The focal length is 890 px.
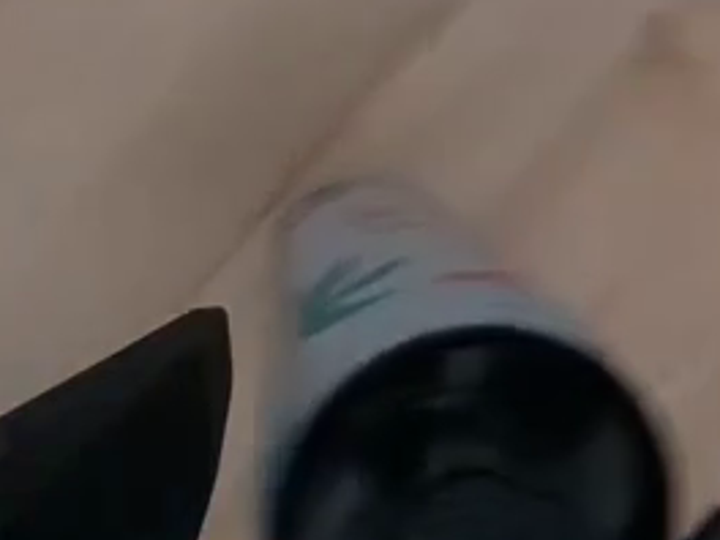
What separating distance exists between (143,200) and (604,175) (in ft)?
0.458

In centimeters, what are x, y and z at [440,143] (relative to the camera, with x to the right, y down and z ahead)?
(2.5, -3.8, 26.3)

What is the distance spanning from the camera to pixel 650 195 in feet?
0.903

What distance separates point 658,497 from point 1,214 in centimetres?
19.8

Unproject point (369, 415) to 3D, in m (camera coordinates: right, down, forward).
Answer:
(0.002, 0.019, 0.117)

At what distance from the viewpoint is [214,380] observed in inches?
3.94

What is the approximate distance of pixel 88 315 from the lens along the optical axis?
26.5 cm

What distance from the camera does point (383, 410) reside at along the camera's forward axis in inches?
4.62

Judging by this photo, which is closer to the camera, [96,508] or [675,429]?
[96,508]

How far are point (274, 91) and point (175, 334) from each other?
0.557 ft

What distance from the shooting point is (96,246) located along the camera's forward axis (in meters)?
0.260

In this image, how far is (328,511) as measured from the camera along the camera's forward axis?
4.72 inches

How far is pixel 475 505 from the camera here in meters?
0.120

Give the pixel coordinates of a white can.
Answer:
(375, 285)

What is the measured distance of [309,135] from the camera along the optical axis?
25.9cm

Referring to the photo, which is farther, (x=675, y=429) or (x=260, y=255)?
(x=675, y=429)

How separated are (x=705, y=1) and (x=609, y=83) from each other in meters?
0.040
